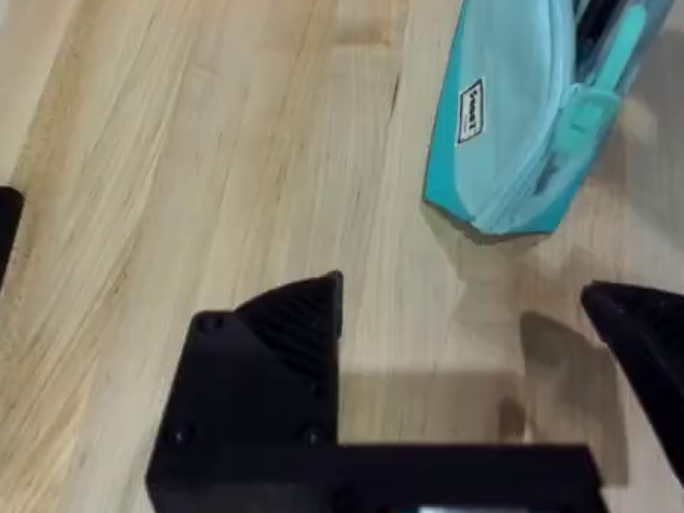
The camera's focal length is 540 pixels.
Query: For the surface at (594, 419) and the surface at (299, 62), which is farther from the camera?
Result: the surface at (299, 62)
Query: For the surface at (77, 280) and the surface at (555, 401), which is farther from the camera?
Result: the surface at (77, 280)
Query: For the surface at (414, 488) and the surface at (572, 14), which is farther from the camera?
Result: the surface at (572, 14)
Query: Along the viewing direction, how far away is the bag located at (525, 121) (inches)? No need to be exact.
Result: roughly 9 in
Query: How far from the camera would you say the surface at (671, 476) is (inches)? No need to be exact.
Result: roughly 10 in
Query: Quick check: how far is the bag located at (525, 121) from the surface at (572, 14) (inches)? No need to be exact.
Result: roughly 2 in
